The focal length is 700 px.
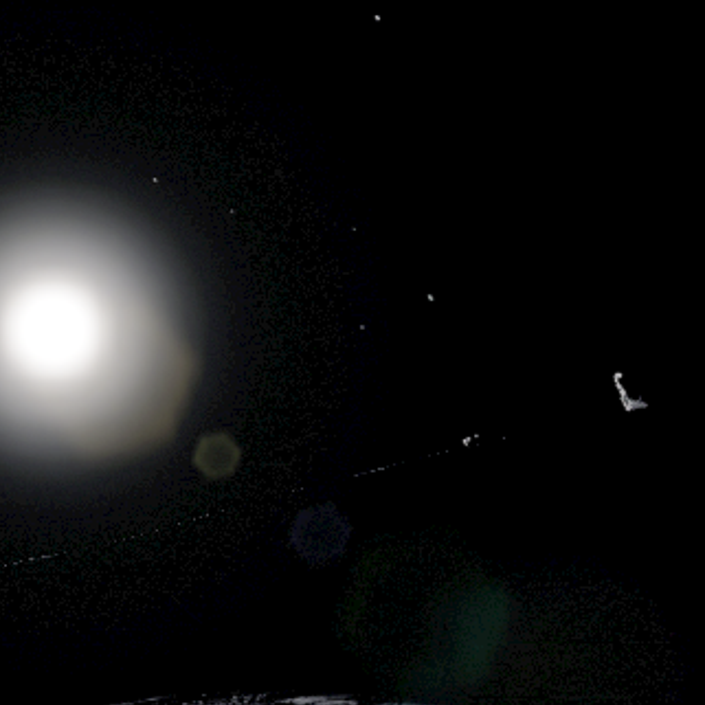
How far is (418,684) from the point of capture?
57.3 ft

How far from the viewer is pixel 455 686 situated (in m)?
16.8

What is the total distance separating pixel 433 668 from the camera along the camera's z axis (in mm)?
19528

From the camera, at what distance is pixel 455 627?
27.6 metres

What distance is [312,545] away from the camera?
228 ft
